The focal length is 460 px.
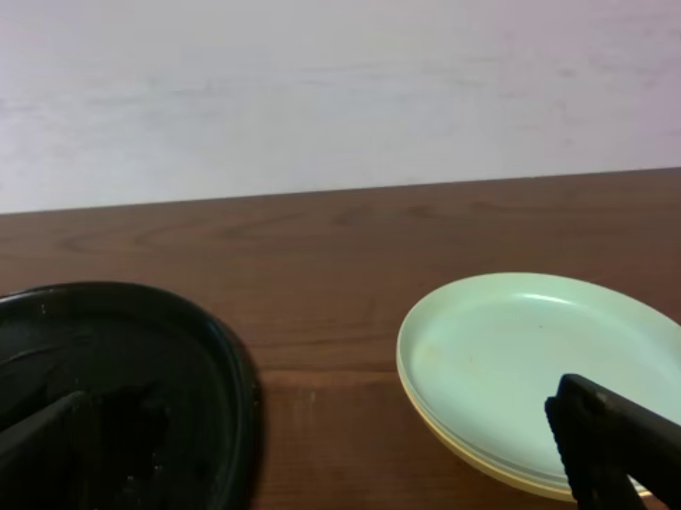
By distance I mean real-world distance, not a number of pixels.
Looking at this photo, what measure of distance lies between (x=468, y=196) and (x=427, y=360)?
302 mm

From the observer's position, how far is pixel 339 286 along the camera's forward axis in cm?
42.1

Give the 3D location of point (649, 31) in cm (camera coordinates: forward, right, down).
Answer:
(53.6, 34.7, -25.2)

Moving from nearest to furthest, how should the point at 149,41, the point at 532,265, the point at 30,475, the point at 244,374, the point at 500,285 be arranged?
the point at 30,475 < the point at 244,374 < the point at 500,285 < the point at 532,265 < the point at 149,41

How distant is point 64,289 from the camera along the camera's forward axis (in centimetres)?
40.2

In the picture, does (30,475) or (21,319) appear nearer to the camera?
(30,475)

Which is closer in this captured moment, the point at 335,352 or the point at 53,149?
the point at 335,352

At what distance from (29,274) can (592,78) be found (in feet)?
2.217

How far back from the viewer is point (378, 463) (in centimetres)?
26.8

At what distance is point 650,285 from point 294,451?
0.325 meters

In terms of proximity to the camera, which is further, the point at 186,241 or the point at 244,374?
the point at 186,241

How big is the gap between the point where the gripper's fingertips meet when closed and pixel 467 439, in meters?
0.193

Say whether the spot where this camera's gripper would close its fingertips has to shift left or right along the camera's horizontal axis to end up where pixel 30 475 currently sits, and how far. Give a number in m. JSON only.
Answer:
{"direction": "left", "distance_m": 0.045}

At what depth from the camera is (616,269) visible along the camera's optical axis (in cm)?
41.9

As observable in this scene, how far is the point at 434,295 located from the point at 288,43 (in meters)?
0.346

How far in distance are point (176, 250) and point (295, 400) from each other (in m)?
0.261

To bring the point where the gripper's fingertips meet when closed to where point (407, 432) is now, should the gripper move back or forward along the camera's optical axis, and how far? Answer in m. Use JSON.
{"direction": "forward", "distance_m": 0.190}

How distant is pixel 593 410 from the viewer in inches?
3.32

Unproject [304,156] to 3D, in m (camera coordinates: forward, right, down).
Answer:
(0.591, -0.047, -0.127)

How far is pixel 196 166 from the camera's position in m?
0.593

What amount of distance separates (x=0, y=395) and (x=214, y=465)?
183 millimetres

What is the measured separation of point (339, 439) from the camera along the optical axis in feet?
0.927

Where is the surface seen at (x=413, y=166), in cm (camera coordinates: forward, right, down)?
(60.3, 9.4, -11.5)

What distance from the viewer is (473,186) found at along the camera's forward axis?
1.948 feet

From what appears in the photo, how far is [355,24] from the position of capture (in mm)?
517

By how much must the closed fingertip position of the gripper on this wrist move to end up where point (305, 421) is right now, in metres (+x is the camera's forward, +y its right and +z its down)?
(0.200, -0.017, 0.073)

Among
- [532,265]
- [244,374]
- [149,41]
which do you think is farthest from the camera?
[149,41]
